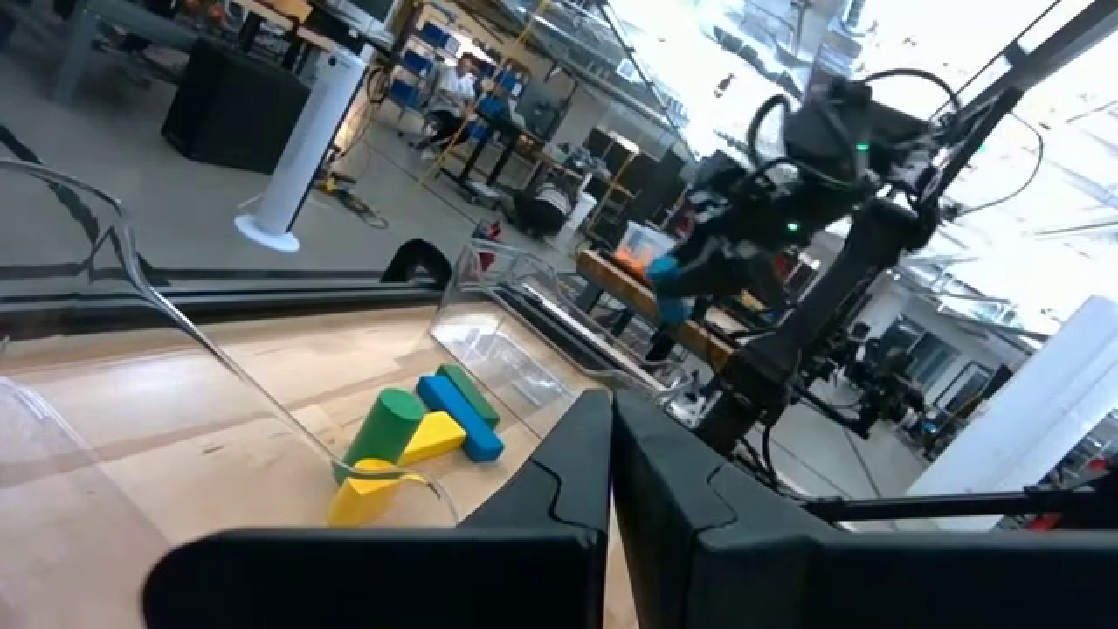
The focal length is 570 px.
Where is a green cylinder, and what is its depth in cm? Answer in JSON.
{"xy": [393, 418], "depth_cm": 32.2}
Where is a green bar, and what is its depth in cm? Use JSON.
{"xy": [451, 373], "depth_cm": 50.7}
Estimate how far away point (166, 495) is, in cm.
26.2
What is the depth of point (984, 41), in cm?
348.1
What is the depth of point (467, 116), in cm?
457.3
